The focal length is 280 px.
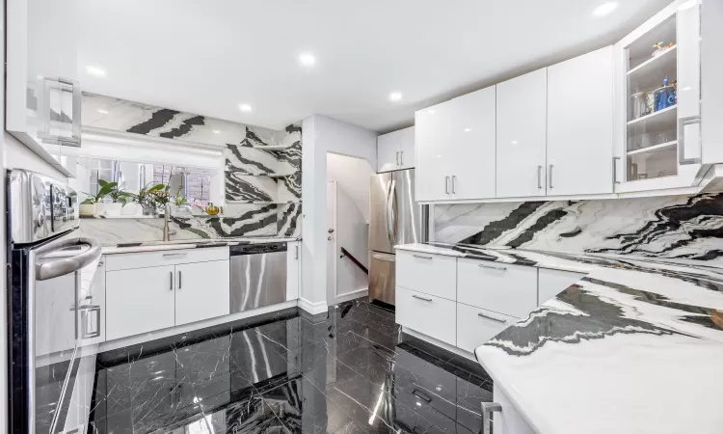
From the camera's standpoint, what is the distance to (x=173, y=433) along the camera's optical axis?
1475mm

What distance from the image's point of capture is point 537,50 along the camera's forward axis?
2.01 meters

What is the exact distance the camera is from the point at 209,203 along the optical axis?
347 centimetres

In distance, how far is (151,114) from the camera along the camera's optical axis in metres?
3.02

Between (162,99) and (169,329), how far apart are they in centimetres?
228

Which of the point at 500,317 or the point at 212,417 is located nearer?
the point at 212,417

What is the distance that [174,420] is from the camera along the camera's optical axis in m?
1.57

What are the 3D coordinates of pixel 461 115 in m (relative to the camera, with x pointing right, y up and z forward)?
(0.91, 0.93, 2.54)

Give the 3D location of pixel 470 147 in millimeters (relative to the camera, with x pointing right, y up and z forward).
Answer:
(970, 620, 2473)

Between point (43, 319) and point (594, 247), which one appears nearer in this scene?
point (43, 319)

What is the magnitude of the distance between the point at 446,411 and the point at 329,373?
836 millimetres

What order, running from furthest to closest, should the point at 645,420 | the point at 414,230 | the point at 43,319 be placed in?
1. the point at 414,230
2. the point at 43,319
3. the point at 645,420

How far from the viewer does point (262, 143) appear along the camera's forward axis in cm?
385

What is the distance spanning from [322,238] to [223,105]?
5.99 ft

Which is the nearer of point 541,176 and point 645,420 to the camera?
point 645,420

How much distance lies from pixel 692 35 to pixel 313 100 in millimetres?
2608

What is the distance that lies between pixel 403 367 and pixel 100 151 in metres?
3.57

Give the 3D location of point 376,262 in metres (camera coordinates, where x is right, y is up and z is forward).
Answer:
(0.19, -0.60, 3.63)

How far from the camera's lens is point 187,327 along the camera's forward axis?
277cm

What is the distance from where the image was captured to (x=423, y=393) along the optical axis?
181 cm

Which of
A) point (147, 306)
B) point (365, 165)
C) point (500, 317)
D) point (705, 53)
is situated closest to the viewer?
point (705, 53)

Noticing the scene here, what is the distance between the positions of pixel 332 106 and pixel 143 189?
2.25m

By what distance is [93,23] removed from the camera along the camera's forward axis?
169 centimetres
